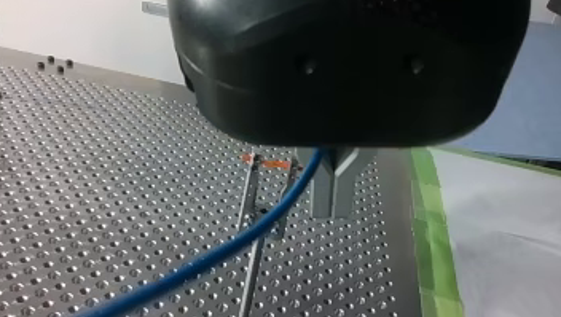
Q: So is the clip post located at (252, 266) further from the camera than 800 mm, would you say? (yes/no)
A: no
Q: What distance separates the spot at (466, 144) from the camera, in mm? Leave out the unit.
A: 792
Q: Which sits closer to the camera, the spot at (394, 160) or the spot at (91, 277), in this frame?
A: spot at (91, 277)
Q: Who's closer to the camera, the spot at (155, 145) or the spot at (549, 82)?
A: spot at (155, 145)
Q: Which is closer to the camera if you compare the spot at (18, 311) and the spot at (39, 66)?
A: spot at (18, 311)
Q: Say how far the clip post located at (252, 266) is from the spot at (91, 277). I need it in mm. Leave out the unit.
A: 152
